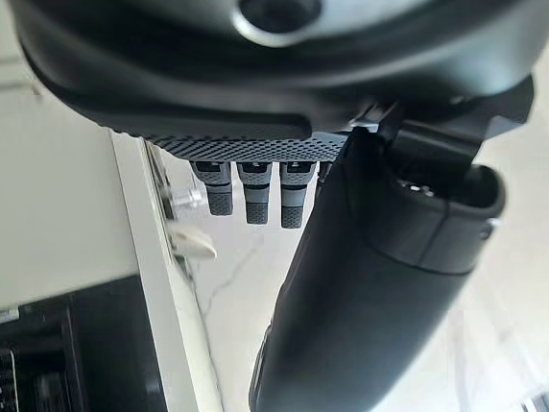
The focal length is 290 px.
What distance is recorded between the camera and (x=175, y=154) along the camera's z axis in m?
0.110

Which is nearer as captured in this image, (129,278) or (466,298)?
(129,278)

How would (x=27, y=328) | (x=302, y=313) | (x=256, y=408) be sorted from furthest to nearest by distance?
(x=27, y=328) → (x=256, y=408) → (x=302, y=313)

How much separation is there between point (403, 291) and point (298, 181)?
107mm

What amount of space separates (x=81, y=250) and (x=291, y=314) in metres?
0.455

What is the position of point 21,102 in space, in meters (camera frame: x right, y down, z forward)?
(-0.411, -0.168, 0.484)

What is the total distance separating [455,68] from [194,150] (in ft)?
0.279

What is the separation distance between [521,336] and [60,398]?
50.55 inches

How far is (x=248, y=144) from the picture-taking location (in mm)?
106

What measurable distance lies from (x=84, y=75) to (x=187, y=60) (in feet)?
0.058

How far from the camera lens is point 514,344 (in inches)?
37.58

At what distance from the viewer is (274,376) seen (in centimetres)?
7.8

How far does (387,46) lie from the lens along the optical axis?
0.141 feet

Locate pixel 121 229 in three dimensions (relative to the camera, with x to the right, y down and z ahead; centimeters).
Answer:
(-22.8, 3.5, 44.0)

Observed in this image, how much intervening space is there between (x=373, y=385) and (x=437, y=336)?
106.5 cm

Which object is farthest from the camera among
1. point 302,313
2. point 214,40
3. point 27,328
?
point 27,328

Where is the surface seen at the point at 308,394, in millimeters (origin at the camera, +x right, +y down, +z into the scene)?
(9, 48, 72)

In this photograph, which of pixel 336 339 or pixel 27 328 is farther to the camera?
pixel 27 328

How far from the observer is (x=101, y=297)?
40.1 cm

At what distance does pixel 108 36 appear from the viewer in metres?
0.044

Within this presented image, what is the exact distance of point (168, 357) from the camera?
14.40 inches

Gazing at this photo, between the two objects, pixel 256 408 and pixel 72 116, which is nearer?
pixel 256 408

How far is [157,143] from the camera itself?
9.4cm
